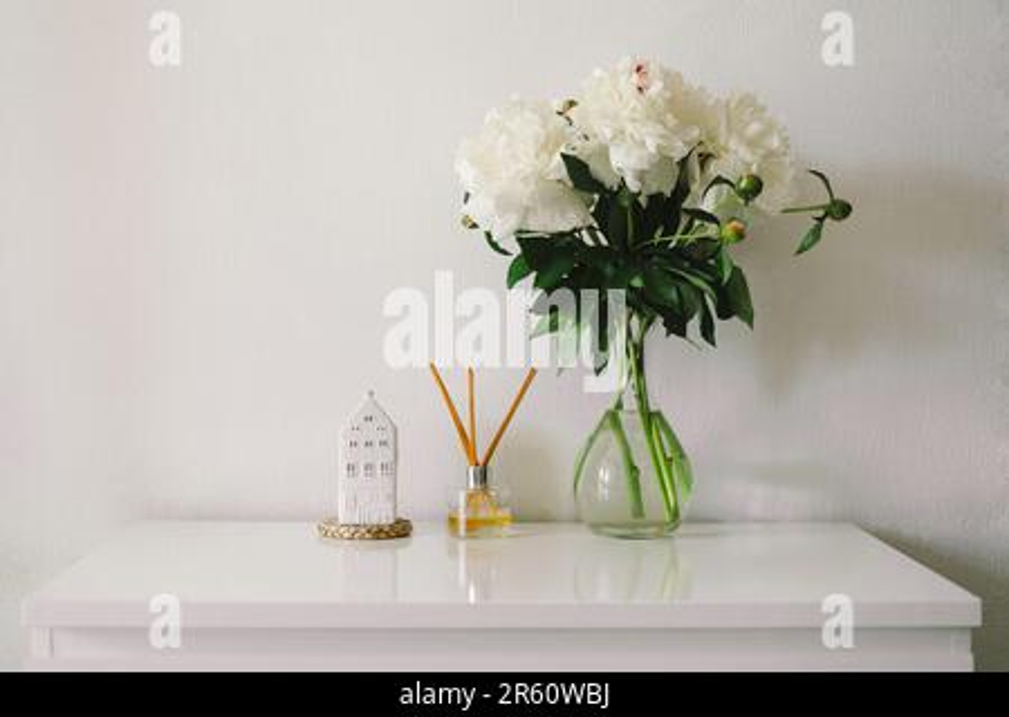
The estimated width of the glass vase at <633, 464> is 0.4 ft.
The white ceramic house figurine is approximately 0.2 ft in width.
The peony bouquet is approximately 1.2 ft in width.
